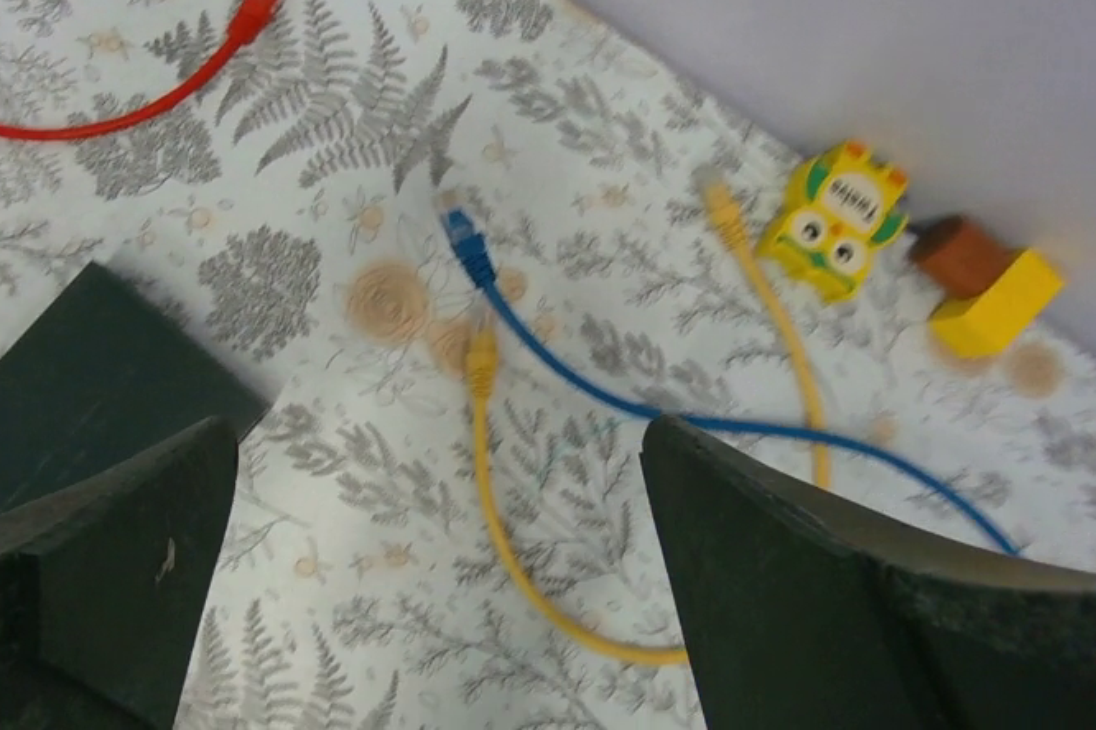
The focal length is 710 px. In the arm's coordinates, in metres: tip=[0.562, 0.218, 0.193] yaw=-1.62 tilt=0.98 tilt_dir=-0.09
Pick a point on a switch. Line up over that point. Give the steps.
Switch: at (51, 418)
Where the gripper would land: (422, 424)
Error right in the picture ~ -0.158 m
Error up in the picture ~ 0.004 m
Picture right, in the arm's axes = (cos(yaw), sin(yaw)) = (cos(-1.62), sin(-1.62)) = (-0.049, -0.999)
Picture up, in the arm's axes = (-sin(yaw), cos(yaw)) = (0.999, -0.049)
Move = error right * picture right + error up * picture up = -0.158 * (-0.049, -0.999) + 0.004 * (0.999, -0.049) = (0.012, 0.158) m
Goal = tip + move = (0.562, 0.218) + (0.012, 0.158) = (0.574, 0.376) m
Length of the move = sqrt(0.012**2 + 0.158**2) = 0.158 m
Lined up already (within 0.02 m)? 0.158 >= 0.02, so no
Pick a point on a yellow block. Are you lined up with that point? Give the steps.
Yellow block: at (998, 303)
Where the gripper would land: (422, 424)
Error right in the picture ~ 0.273 m
Error up in the picture ~ 0.054 m
Picture right, in the arm's axes = (cos(yaw), sin(yaw)) = (cos(-1.62), sin(-1.62)) = (-0.049, -0.999)
Picture up, in the arm's axes = (-sin(yaw), cos(yaw)) = (0.999, -0.049)
Move = error right * picture right + error up * picture up = 0.273 * (-0.049, -0.999) + 0.054 * (0.999, -0.049) = (0.041, -0.275) m
Goal = tip + move = (0.562, 0.218) + (0.041, -0.275) = (0.603, -0.057) m
Length of the move = sqrt(0.041**2 + (-0.275)**2) = 0.278 m
Lined up (within 0.02 m)? 0.278 >= 0.02, so no
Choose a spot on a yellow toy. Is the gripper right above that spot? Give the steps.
Yellow toy: at (841, 212)
Where the gripper would land: (422, 424)
Error right in the picture ~ 0.201 m
Error up in the picture ~ 0.099 m
Picture right, in the arm's axes = (cos(yaw), sin(yaw)) = (cos(-1.62), sin(-1.62)) = (-0.049, -0.999)
Picture up, in the arm's axes = (-sin(yaw), cos(yaw)) = (0.999, -0.049)
Move = error right * picture right + error up * picture up = 0.201 * (-0.049, -0.999) + 0.099 * (0.999, -0.049) = (0.089, -0.206) m
Goal = tip + move = (0.562, 0.218) + (0.089, -0.206) = (0.651, 0.012) m
Length of the move = sqrt(0.089**2 + (-0.206)**2) = 0.224 m
Lined up (within 0.02 m)? 0.224 >= 0.02, so no
